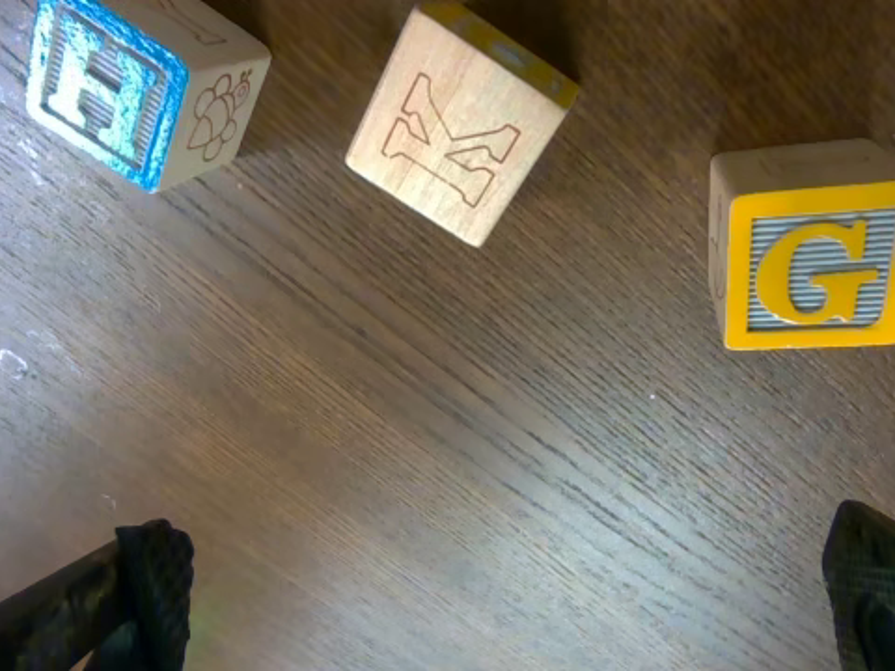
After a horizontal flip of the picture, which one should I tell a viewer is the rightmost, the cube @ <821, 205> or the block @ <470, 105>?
the block
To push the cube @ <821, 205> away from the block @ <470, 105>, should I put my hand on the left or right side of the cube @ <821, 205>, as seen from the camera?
left
